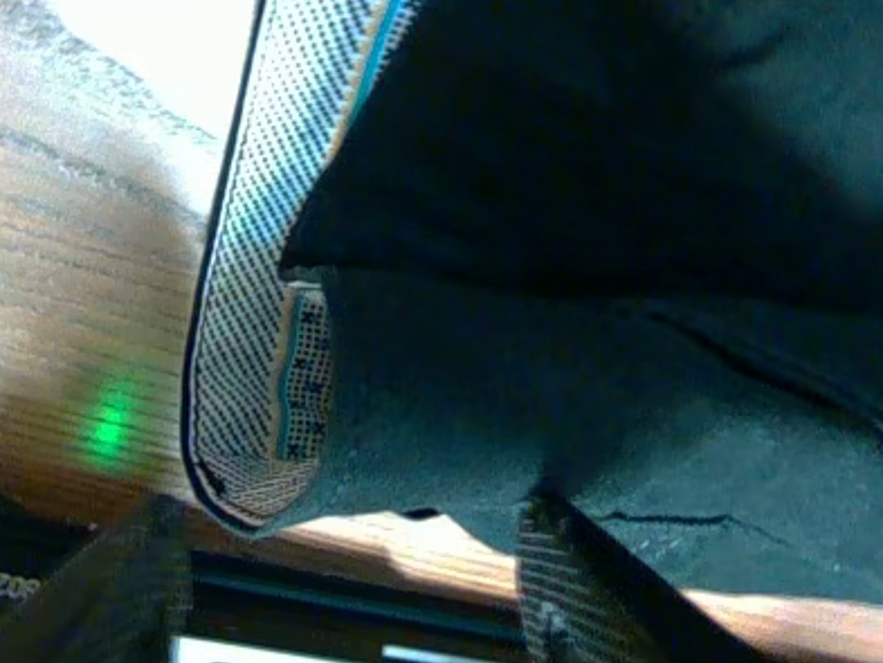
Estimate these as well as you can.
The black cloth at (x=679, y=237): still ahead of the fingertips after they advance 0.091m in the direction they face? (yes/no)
No.
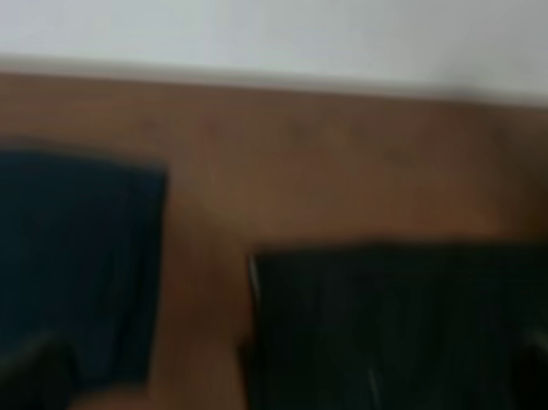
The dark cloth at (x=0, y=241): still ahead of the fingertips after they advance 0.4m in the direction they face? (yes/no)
No.
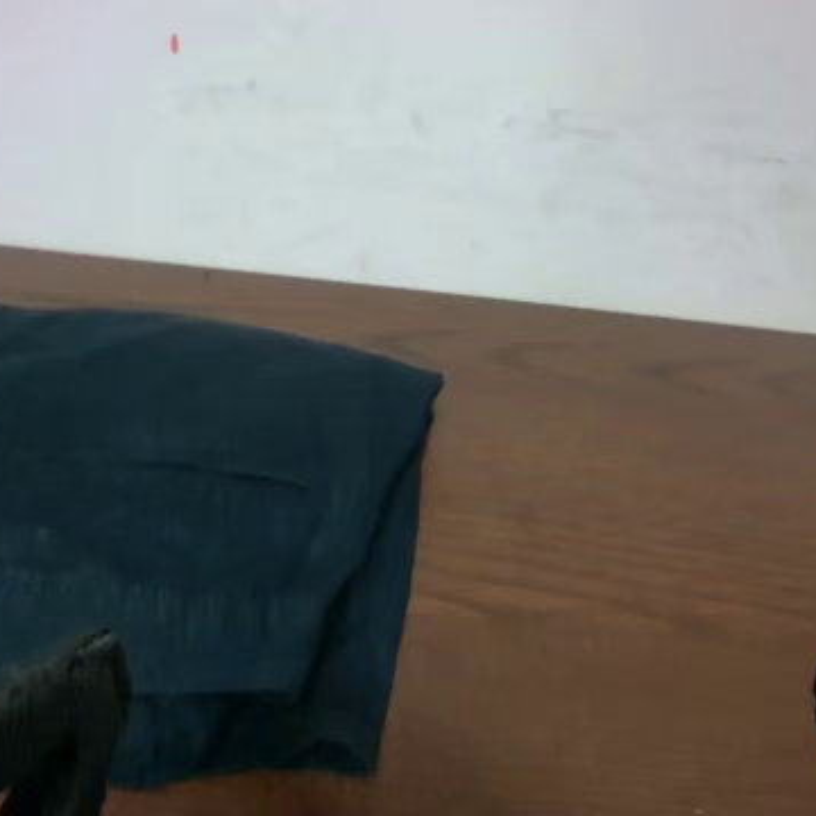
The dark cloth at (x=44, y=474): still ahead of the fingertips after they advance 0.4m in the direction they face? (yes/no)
No.
